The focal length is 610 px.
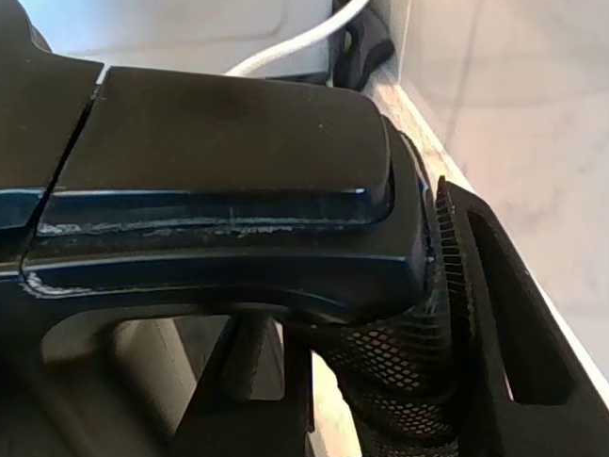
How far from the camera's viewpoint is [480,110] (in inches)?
14.69

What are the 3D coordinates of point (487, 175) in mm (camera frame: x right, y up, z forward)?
(115, 33, 376)

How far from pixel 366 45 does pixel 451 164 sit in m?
0.141

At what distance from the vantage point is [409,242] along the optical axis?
8.5 cm

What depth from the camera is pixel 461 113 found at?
0.398 m

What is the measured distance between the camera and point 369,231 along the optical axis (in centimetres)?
8.6

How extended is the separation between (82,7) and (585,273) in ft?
1.266

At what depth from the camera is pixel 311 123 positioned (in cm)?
9.8

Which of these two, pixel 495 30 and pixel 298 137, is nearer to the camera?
pixel 298 137

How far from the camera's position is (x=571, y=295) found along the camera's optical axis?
31.0 cm

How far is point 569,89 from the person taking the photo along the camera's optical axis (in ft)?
0.937

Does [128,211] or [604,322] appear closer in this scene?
[128,211]

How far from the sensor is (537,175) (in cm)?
32.3

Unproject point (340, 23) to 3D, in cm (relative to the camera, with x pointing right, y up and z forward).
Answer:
(2.2, 12.6, 37.1)

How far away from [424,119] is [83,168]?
402mm

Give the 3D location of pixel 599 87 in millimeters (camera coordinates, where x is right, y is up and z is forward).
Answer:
(133, 63, 265)

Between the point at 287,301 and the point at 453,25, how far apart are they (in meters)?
0.350

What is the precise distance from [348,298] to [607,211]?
0.759ft

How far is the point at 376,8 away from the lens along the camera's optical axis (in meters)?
0.518

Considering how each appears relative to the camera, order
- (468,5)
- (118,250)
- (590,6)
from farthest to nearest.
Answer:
(468,5)
(590,6)
(118,250)

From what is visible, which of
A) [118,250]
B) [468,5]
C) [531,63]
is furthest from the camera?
[468,5]

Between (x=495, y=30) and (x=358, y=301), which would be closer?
(x=358, y=301)
